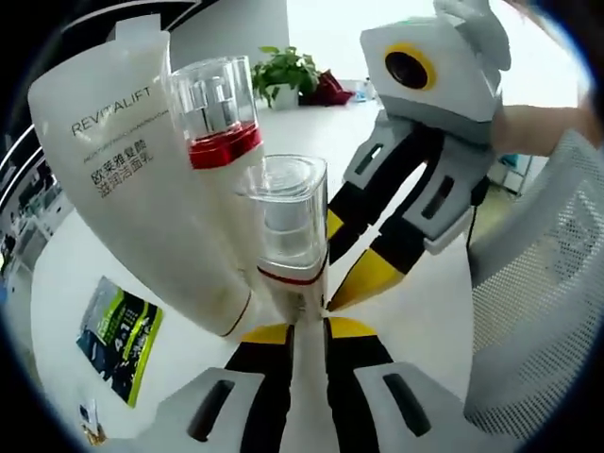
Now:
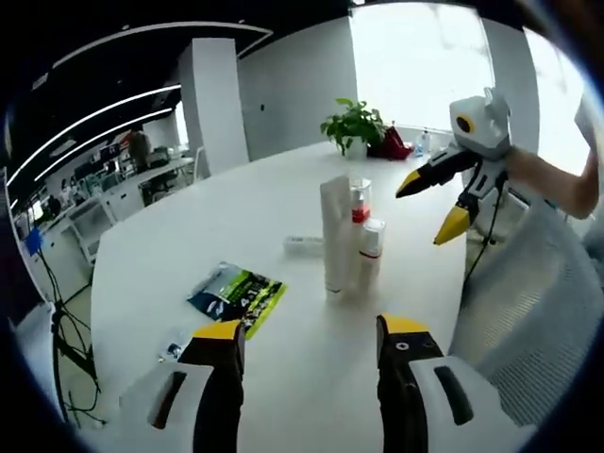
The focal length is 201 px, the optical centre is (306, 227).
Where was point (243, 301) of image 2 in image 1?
[117, 343]
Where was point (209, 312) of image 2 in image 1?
[93, 361]
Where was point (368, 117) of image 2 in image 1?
[297, 61]
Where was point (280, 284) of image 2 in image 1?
[156, 309]
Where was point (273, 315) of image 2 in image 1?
[150, 368]
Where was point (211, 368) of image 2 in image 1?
on the gripper
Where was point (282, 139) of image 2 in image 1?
hidden
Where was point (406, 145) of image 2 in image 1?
[345, 89]
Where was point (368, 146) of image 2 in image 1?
[299, 95]
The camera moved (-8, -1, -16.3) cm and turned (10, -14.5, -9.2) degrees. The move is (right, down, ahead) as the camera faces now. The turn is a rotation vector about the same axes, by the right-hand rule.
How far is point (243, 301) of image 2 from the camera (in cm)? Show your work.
Same point in image 1: (117, 343)
Lens distortion: too large to triangulate
Estimated depth ≈ 29.8 cm
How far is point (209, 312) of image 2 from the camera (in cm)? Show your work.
Same point in image 1: (93, 361)
Lens distortion: too large to triangulate
Estimated depth ≈ 27.8 cm
